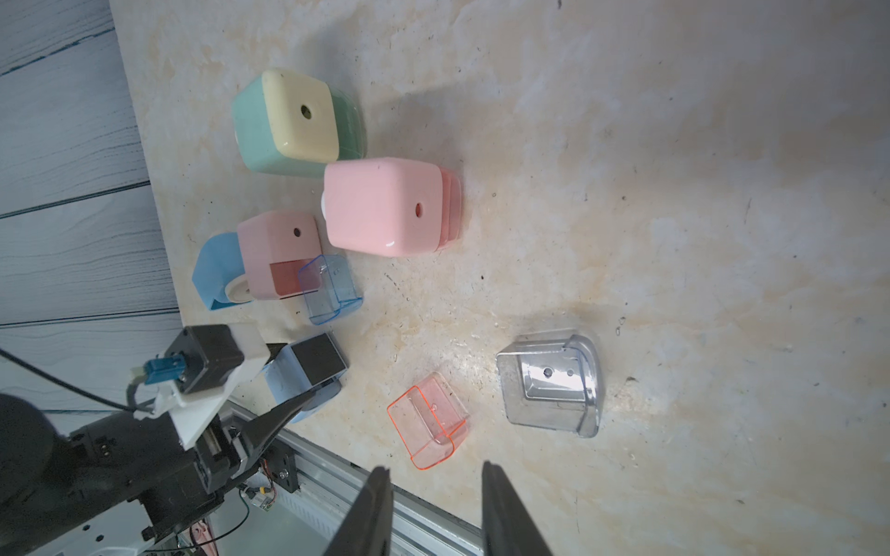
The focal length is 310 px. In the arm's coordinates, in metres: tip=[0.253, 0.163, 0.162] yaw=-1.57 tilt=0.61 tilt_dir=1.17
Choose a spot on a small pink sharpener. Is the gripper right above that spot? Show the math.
Small pink sharpener: pixel (274, 255)
Spot straight below the gripper: (557, 328)
Error right in the image ≈ -0.243 m
Error up in the image ≈ 0.037 m
Image right, in the arm's axes = (cos(yaw), sin(yaw)) = (cos(-1.57), sin(-1.57)) = (0.001, -1.000)
Image up, in the arm's axes = (-sin(yaw), cos(yaw)) = (1.000, 0.001)
Move = error right · image right + error up · image up = -0.243 · (0.001, -1.000) + 0.037 · (1.000, 0.001) = (0.037, 0.243) m
Goal = tip + move = (0.253, 0.163) + (0.037, 0.243) = (0.290, 0.406) m
Length of the move = √(0.037² + 0.243²) = 0.246 m
Lined up (within 0.02 m)? 0.246 ≥ 0.02, so no
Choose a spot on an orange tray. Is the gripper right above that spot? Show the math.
Orange tray: pixel (428, 418)
Spot straight below the gripper: (557, 328)
Error right in the image ≈ -0.110 m
Error up in the image ≈ -0.106 m
Image right, in the arm's axes = (cos(yaw), sin(yaw)) = (cos(-1.57), sin(-1.57)) = (0.001, -1.000)
Image up, in the arm's axes = (-sin(yaw), cos(yaw)) = (1.000, 0.001)
Move = error right · image right + error up · image up = -0.110 · (0.001, -1.000) + (-0.106) · (1.000, 0.001) = (-0.106, 0.110) m
Goal = tip + move = (0.253, 0.163) + (-0.106, 0.110) = (0.147, 0.273) m
Length of the move = √((-0.106)² + 0.110²) = 0.153 m
Lined up (within 0.02 m)? 0.153 ≥ 0.02, so no
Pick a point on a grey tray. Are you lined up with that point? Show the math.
Grey tray: pixel (552, 379)
Spot straight below the gripper: (557, 328)
Error right in the image ≈ 0.001 m
Error up in the image ≈ -0.036 m
Image right, in the arm's axes = (cos(yaw), sin(yaw)) = (cos(-1.57), sin(-1.57)) = (0.001, -1.000)
Image up, in the arm's axes = (-sin(yaw), cos(yaw)) = (1.000, 0.001)
Move = error right · image right + error up · image up = 0.001 · (0.001, -1.000) + (-0.036) · (1.000, 0.001) = (-0.036, -0.001) m
Goal = tip + move = (0.253, 0.163) + (-0.036, -0.001) = (0.217, 0.162) m
Length of the move = √((-0.036)² + (-0.001)²) = 0.036 m
Lined up (within 0.02 m)? 0.036 ≥ 0.02, so no
